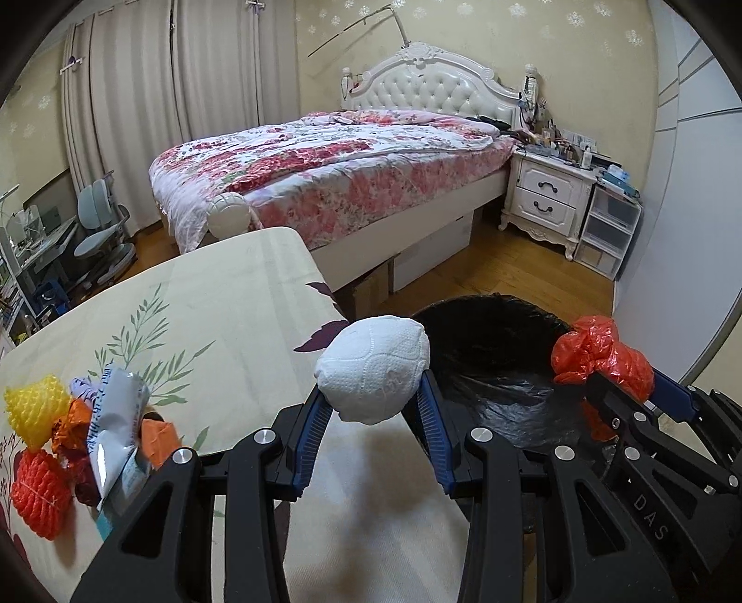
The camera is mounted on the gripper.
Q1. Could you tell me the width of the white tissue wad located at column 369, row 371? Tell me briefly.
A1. 3.8 cm or so.

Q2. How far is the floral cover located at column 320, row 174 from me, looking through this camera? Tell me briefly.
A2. The camera is 63.8 cm from the floral cover located at column 320, row 174.

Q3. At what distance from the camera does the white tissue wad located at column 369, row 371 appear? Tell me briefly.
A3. 10.0 cm.

